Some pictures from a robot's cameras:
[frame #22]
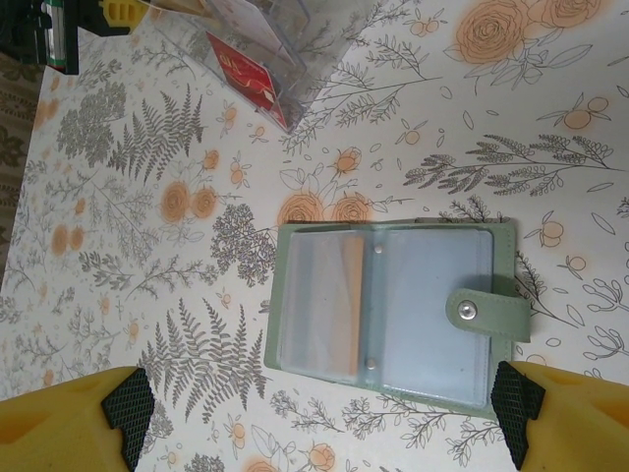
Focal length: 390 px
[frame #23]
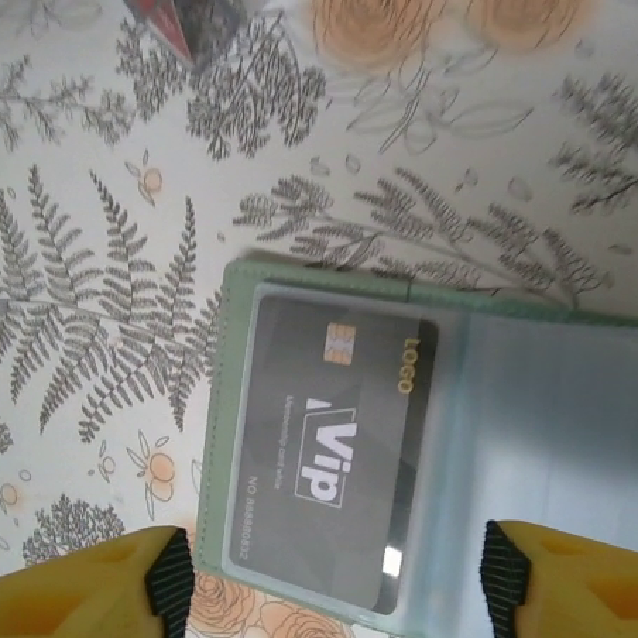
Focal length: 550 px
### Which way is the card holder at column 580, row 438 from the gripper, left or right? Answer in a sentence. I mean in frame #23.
That's right.

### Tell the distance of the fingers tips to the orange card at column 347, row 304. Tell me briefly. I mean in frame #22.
14.8 cm from the fingertips.

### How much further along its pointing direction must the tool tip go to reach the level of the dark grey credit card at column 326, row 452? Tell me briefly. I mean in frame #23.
Roughly 6.4 cm ahead of the tips.

